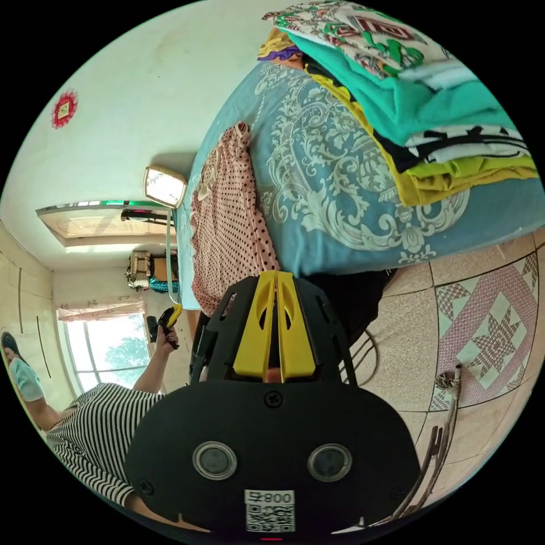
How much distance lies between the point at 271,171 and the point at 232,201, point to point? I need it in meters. Just about 0.153 m.
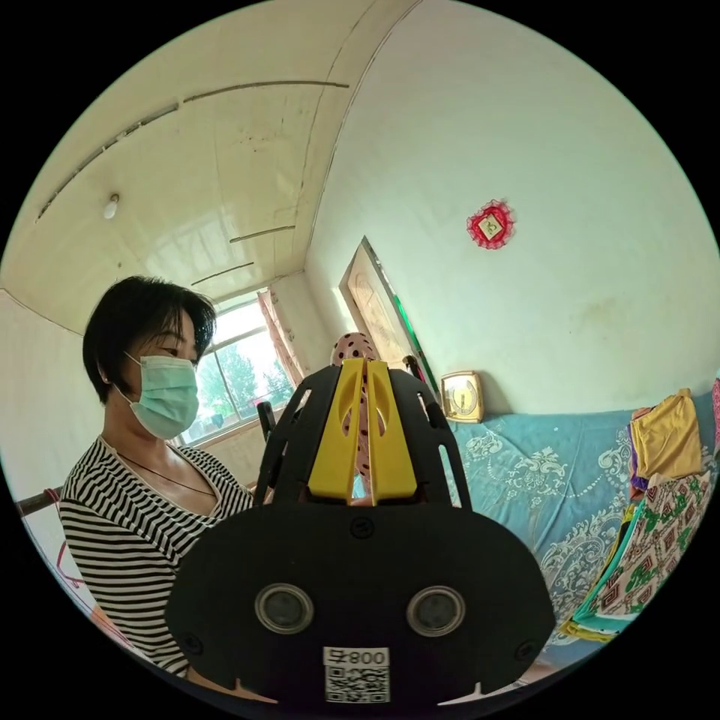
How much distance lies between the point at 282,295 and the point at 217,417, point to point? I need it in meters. Just about 2.539 m.
